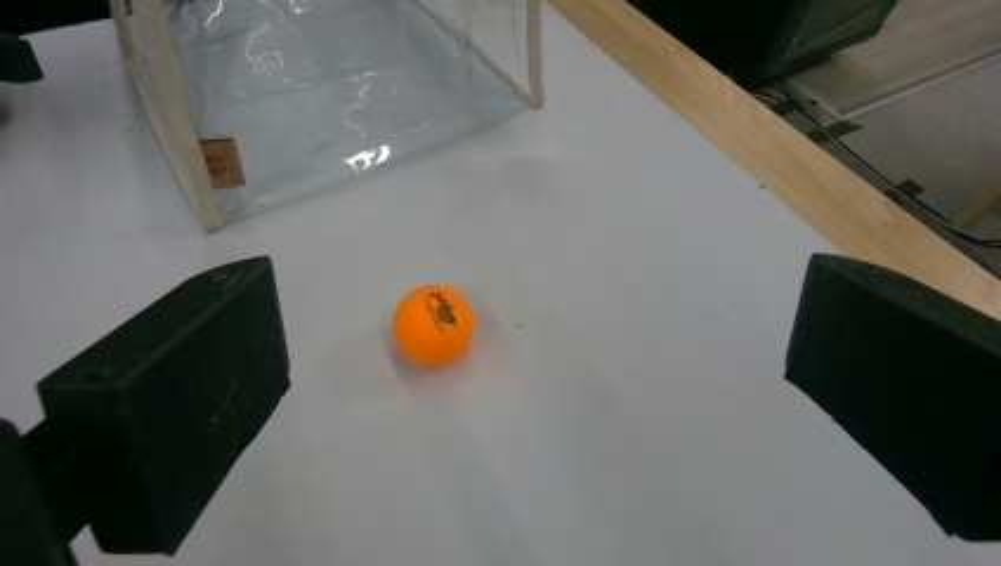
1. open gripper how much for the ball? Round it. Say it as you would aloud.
four centimetres
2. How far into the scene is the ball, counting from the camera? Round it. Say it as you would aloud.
twenty-four centimetres
